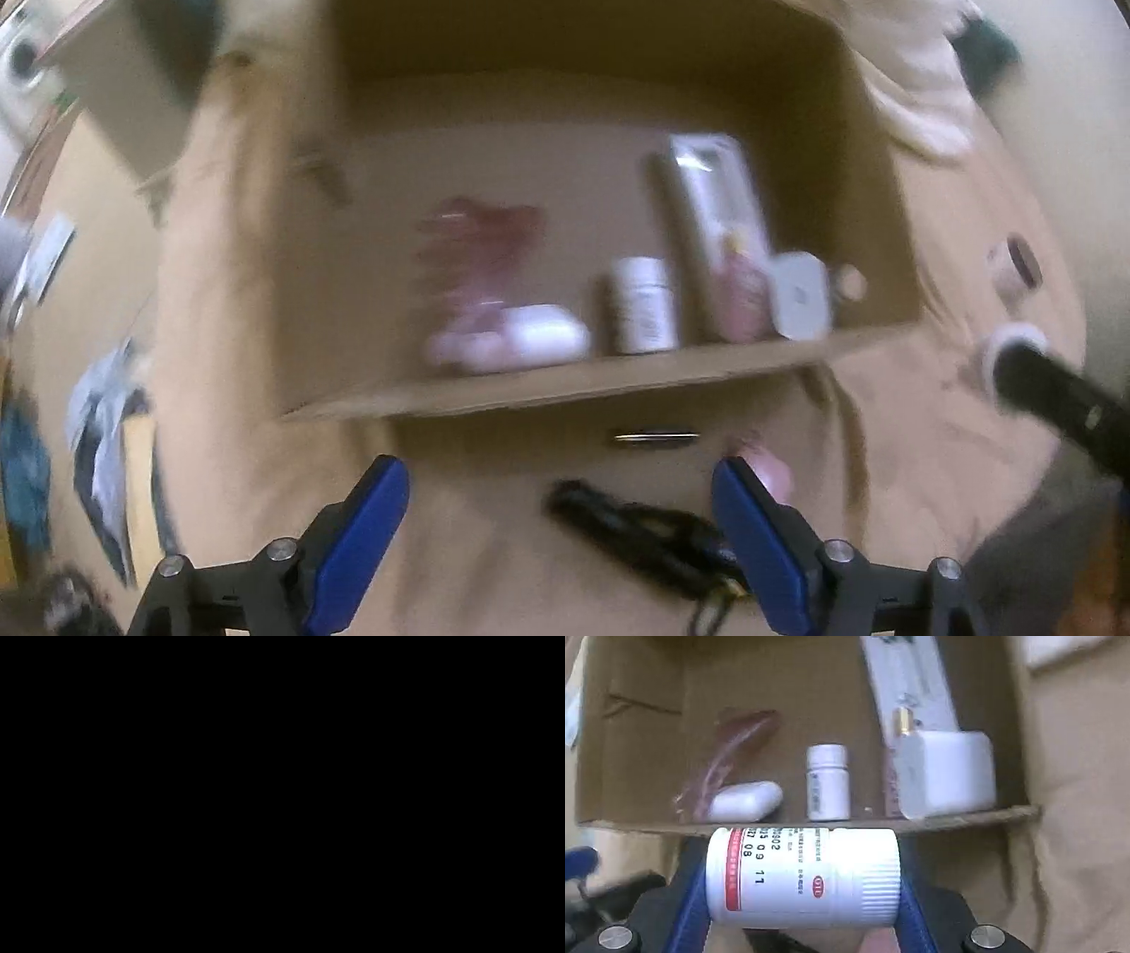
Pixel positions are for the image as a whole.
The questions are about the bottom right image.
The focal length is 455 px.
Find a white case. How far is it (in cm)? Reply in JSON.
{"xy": [745, 802], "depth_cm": 29.3}
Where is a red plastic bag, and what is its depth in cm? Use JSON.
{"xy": [734, 743], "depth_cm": 32.2}
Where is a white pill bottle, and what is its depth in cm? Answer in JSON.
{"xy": [804, 879], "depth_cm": 10.0}
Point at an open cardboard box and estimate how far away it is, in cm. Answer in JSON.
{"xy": [631, 684], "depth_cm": 33.9}
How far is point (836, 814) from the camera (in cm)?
27.3
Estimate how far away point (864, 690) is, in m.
0.300
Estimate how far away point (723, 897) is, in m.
0.099
